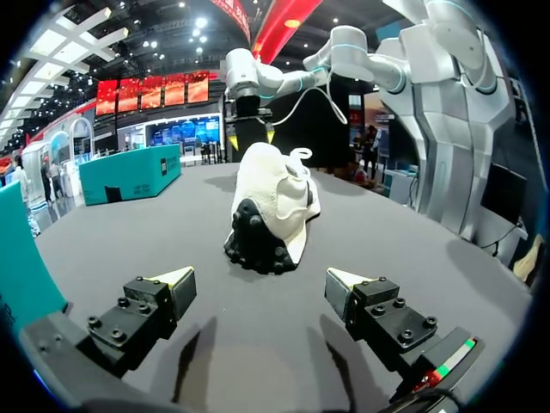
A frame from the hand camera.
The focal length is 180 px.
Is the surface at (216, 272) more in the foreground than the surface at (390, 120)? yep
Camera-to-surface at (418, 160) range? about 56.4 cm
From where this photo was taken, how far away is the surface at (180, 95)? about 510.2 cm
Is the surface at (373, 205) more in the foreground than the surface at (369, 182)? yep
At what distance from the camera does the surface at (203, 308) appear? about 13.3 cm
